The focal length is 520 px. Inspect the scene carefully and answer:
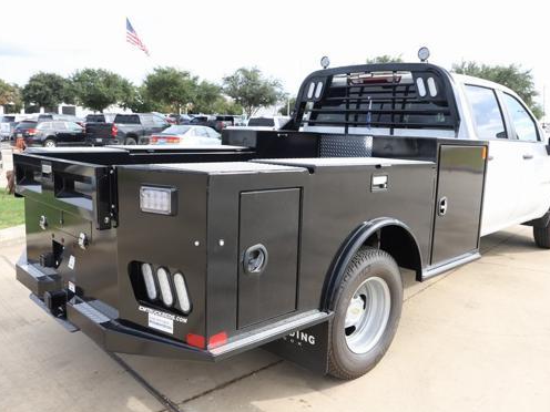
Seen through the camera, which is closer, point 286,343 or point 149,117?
point 286,343

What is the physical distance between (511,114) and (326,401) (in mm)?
3884

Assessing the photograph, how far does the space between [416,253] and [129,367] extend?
85.6 inches

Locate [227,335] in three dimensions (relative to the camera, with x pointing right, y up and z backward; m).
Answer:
(-0.22, -0.61, -2.45)

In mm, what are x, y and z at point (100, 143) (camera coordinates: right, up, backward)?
(-7763, 2788, -22931)

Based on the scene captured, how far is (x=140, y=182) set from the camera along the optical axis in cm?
249

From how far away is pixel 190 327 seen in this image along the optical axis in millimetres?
2407

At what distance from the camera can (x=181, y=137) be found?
16.6 metres

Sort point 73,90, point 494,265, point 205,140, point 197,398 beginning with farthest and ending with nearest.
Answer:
point 73,90 → point 205,140 → point 494,265 → point 197,398

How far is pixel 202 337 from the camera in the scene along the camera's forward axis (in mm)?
2360

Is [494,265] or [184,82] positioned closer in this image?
[494,265]

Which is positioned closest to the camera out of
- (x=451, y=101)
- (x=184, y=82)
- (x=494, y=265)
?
(x=451, y=101)

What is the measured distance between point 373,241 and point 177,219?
5.34ft

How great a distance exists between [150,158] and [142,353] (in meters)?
2.14

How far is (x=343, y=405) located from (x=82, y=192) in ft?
6.60

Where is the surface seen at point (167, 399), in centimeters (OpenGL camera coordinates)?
(-66, -119, -321)

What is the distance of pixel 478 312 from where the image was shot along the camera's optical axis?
4808 mm

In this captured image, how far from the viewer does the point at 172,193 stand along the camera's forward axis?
2.35 metres

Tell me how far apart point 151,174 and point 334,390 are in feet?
6.22

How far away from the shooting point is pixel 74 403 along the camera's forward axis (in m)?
3.13

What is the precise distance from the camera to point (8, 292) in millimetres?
4977

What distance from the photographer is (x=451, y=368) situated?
372cm

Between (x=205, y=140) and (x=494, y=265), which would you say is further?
(x=205, y=140)
